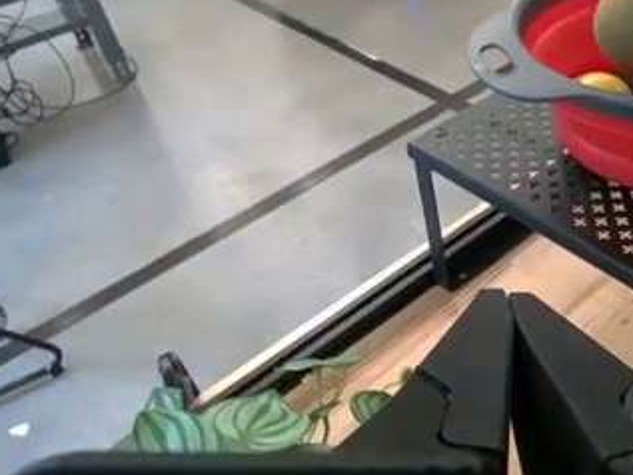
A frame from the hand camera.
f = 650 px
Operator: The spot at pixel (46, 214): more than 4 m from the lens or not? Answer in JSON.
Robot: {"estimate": false}
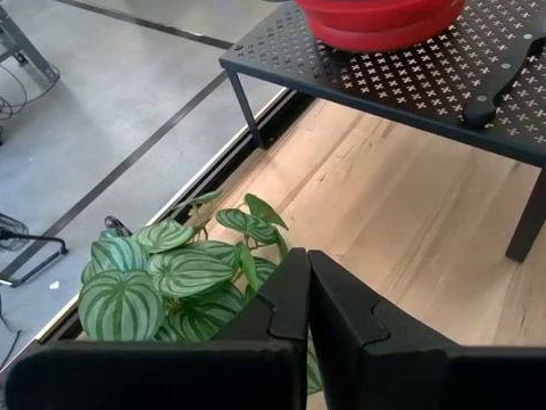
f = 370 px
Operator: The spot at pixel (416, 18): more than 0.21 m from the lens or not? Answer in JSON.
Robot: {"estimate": true}
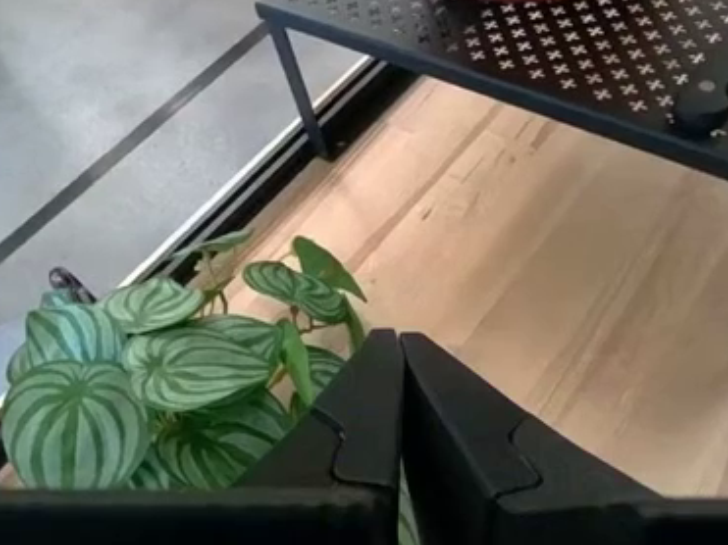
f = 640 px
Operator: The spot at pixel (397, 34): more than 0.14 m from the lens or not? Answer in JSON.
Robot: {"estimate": true}
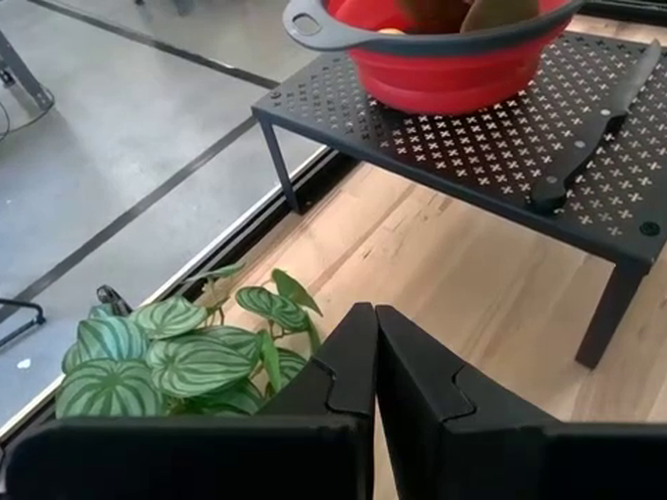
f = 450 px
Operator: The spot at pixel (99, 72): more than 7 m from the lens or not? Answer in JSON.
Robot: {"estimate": false}
